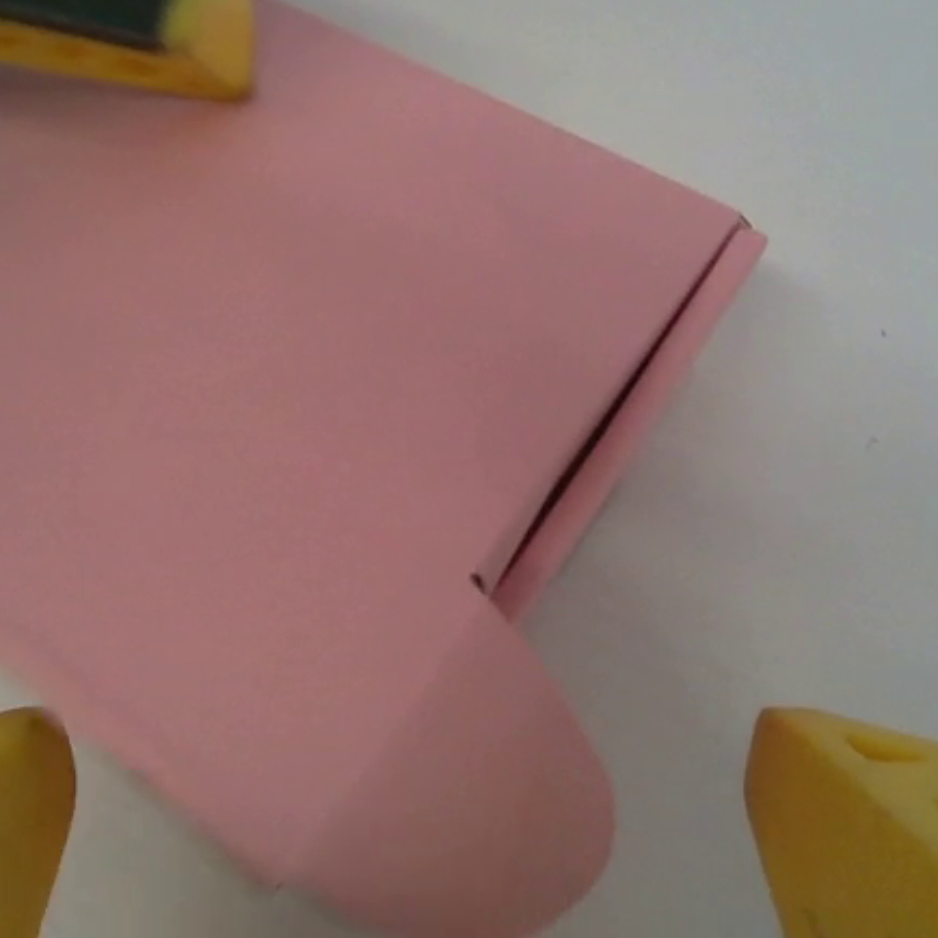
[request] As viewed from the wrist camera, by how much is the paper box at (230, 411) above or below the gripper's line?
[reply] I'd say 0.6 inches up.
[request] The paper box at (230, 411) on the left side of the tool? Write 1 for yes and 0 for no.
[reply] 1
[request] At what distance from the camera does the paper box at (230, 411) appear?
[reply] Approximately 5.3 inches.
